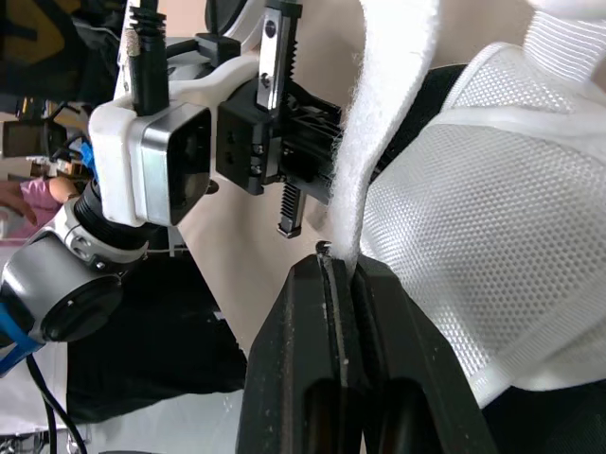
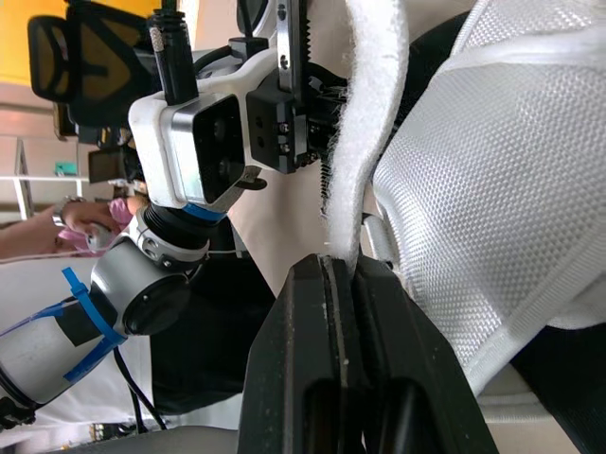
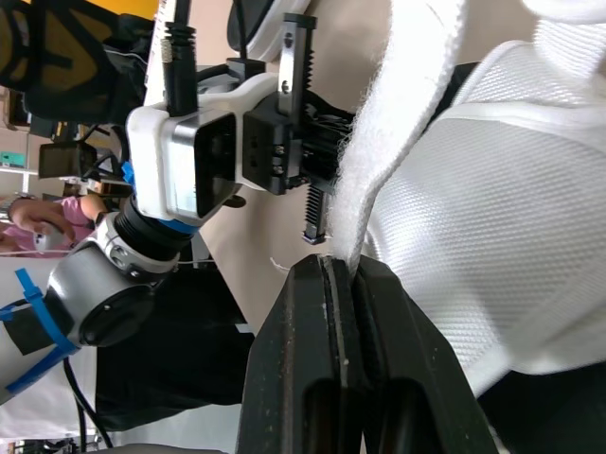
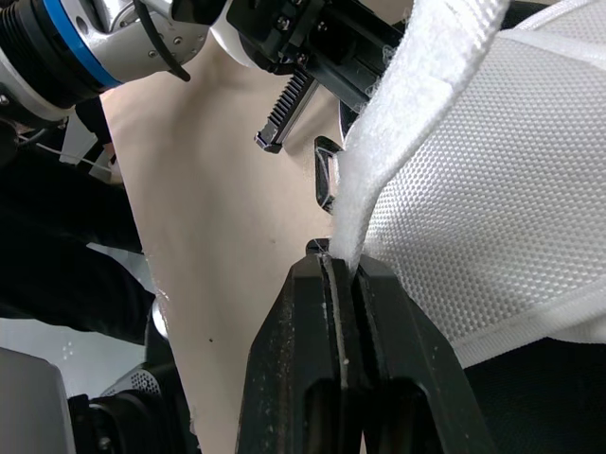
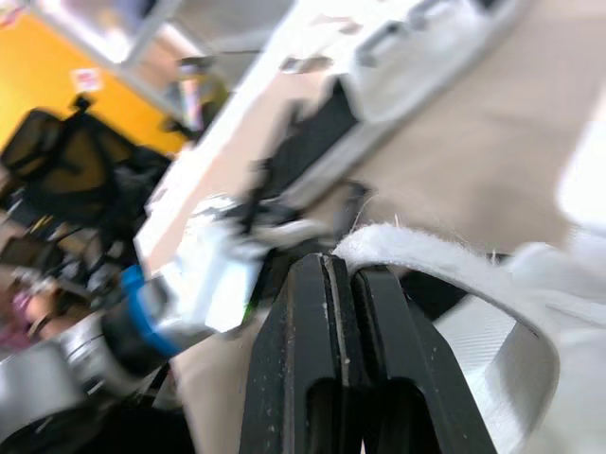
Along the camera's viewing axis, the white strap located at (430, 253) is 77 mm out.
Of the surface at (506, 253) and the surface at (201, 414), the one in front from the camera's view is the surface at (506, 253).
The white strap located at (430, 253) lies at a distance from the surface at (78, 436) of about 297 mm.
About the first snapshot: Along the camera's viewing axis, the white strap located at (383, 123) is 78 mm out.
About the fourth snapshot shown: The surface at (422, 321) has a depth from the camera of 67 mm.
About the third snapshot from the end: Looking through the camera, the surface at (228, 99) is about 176 mm away.
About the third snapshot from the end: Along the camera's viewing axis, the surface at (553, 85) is 112 mm out.
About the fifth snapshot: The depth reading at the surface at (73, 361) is 254 mm.
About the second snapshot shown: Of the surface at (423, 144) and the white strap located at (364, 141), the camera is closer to the white strap located at (364, 141).
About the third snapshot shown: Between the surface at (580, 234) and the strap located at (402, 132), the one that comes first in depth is the strap located at (402, 132).
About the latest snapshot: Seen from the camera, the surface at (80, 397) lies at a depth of 247 mm.
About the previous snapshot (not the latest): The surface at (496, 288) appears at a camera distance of 89 mm.
